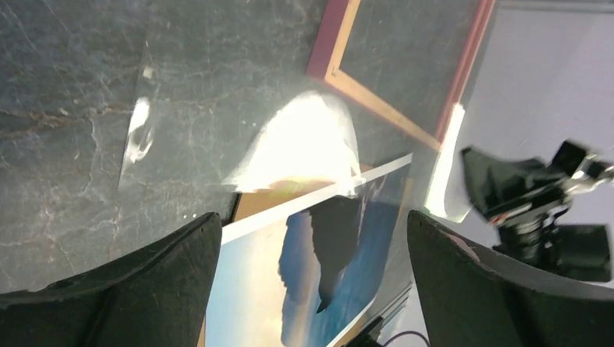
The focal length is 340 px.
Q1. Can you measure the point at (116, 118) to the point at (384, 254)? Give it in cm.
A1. 50.8 cm

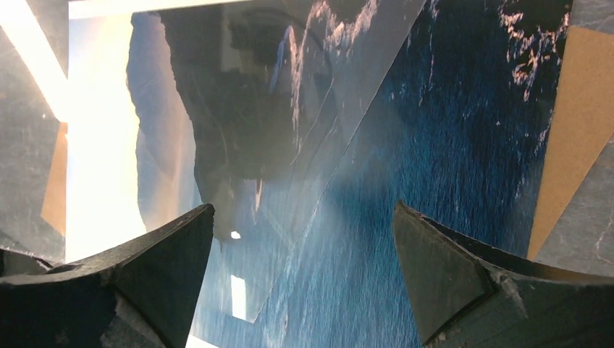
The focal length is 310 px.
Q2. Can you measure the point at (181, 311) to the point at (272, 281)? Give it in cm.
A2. 12.0 cm

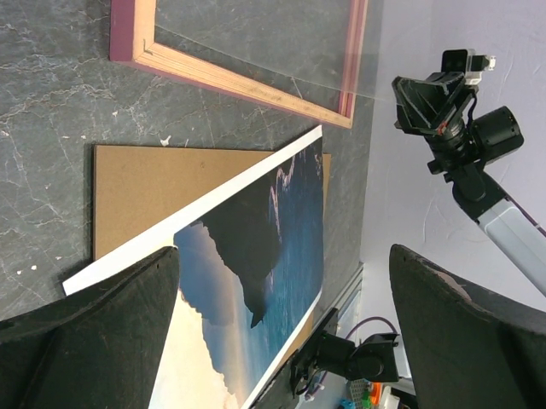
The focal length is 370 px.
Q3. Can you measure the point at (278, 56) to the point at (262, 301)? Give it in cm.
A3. 28.0 cm

